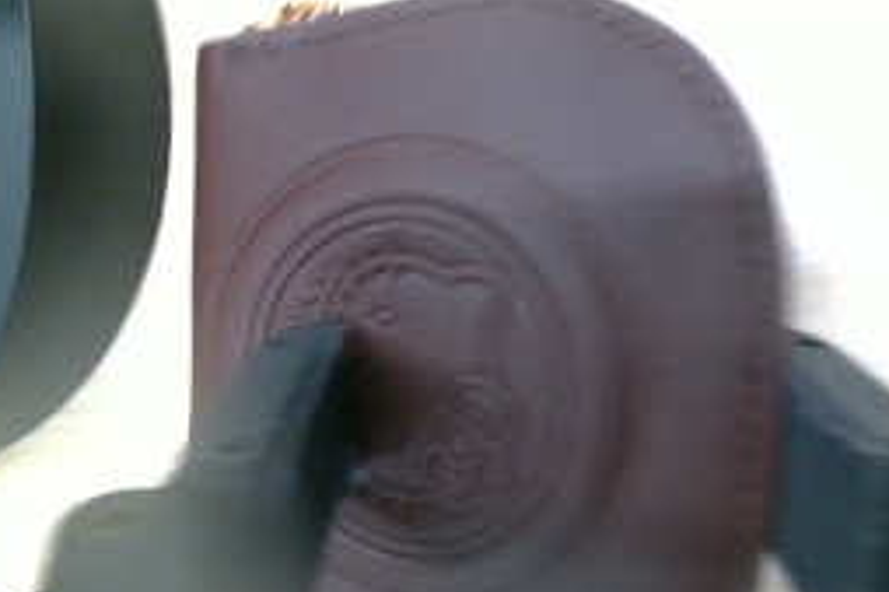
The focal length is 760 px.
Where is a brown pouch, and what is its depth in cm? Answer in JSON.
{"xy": [481, 183], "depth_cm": 9.6}
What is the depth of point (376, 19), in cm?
10.0
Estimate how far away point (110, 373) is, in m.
0.144
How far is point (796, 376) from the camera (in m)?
0.082
